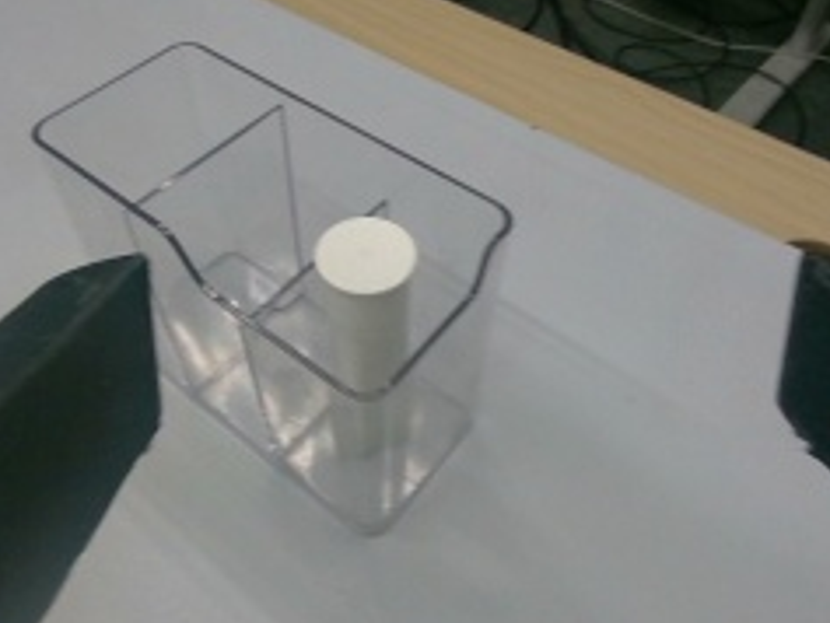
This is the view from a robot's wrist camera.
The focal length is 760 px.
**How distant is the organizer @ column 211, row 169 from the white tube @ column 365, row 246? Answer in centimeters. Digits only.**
5.3

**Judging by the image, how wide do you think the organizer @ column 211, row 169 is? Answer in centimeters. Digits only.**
15.3

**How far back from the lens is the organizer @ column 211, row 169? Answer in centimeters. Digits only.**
22.0

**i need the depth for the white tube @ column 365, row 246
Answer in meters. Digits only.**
0.202

